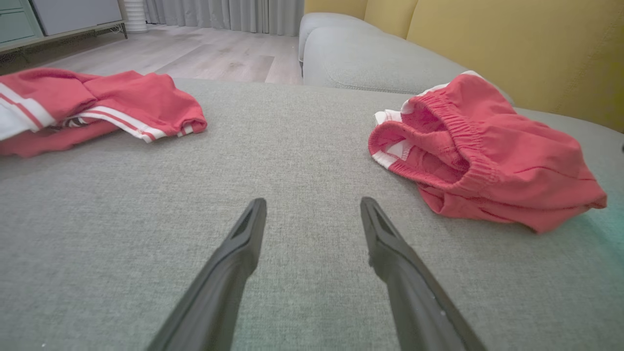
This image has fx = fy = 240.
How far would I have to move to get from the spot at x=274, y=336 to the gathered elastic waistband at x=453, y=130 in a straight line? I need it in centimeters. about 17.8 cm
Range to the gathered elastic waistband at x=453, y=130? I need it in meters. about 0.174 m
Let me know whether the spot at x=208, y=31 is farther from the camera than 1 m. yes
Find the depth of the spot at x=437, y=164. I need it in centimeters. about 18.6 cm
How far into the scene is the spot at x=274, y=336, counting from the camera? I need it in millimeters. about 117 mm
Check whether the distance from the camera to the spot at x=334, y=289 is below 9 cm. no
